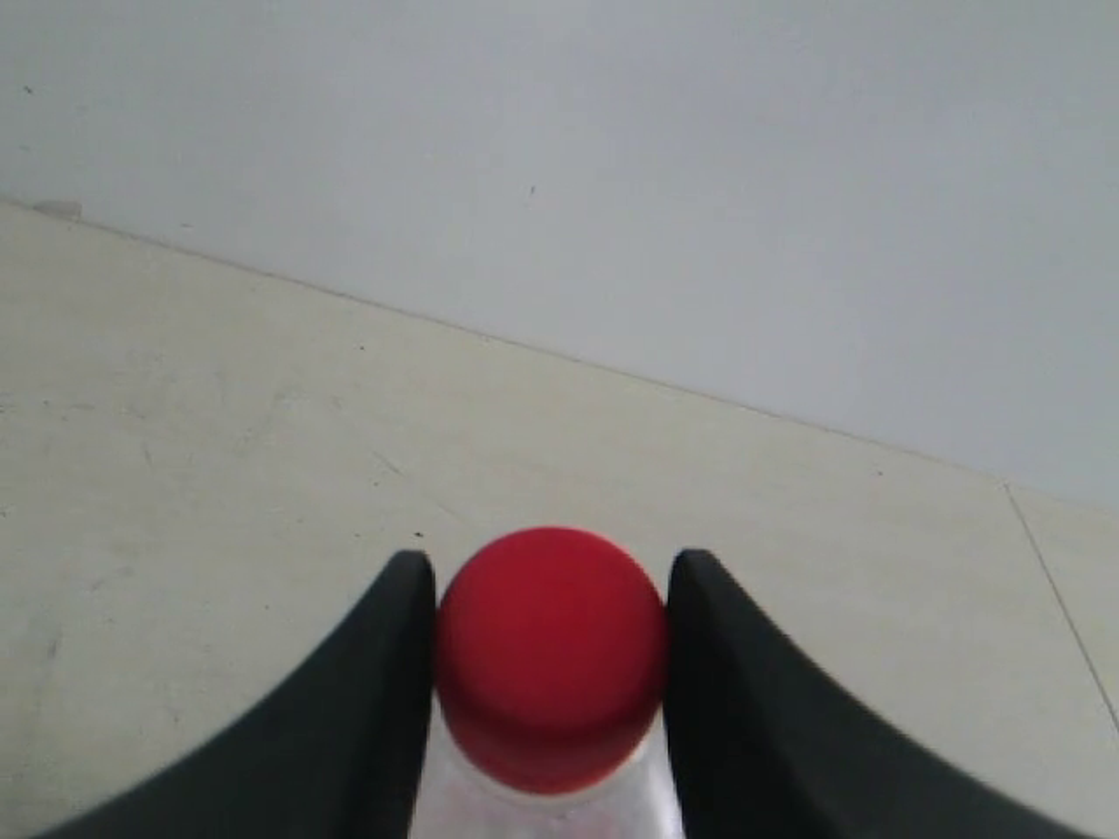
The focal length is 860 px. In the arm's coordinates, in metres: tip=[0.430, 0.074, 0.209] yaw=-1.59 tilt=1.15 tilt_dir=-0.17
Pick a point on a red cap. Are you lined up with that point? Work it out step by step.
Red cap: pixel (551, 656)
Going straight down, the gripper lands at: (553, 612)
Offset right in the picture ≈ -0.004 m
Offset up in the picture ≈ -0.012 m
Picture right, in the arm's axes = (cos(yaw), sin(yaw)) = (cos(-1.59), sin(-1.59)) = (-0.019, -1.000)
Picture up, in the arm's axes = (-sin(yaw), cos(yaw)) = (1.000, -0.019)
Move = offset right × picture right + offset up × picture up = -0.004 × (-0.019, -1.000) + (-0.012) × (1.000, -0.019) = (-0.012, 0.004) m
Target = tip + move = (0.430, 0.074) + (-0.012, 0.004) = (0.418, 0.078) m
Distance to move = √((-0.012)² + 0.004²) = 0.013 m
Lined up (within 0.02 m)? 0.013 < 0.02, so yes
